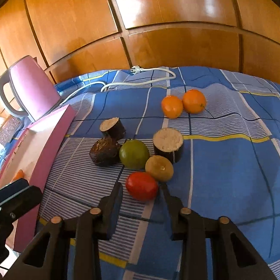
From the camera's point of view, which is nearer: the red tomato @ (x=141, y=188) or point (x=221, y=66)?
the red tomato @ (x=141, y=188)
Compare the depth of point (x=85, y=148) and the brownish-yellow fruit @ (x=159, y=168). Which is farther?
point (x=85, y=148)
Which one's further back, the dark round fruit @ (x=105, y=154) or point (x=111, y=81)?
point (x=111, y=81)
